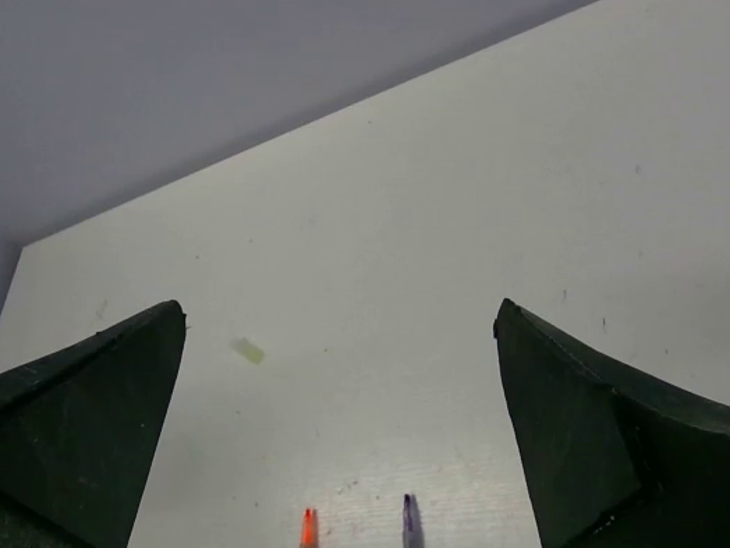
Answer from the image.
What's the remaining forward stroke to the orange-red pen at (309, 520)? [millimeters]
Approx. 32 mm
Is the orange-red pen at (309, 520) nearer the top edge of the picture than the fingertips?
No
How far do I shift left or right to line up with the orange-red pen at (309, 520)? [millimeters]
Left 32 mm
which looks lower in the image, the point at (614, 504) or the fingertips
The point at (614, 504)
